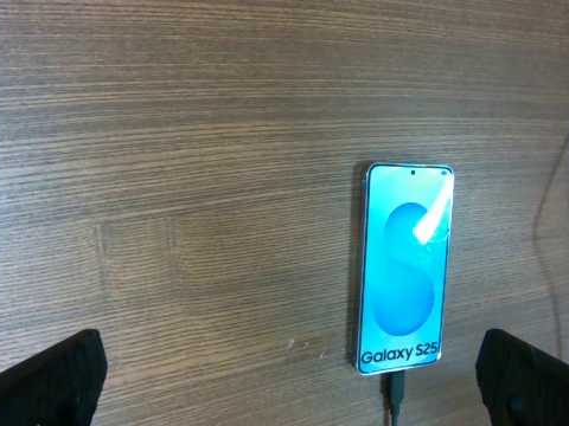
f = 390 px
**How long is the phone at pixel column 408, row 188, measured along its longest visible side?
a) 144 mm
b) 239 mm
c) 86 mm
d) 52 mm**
a)

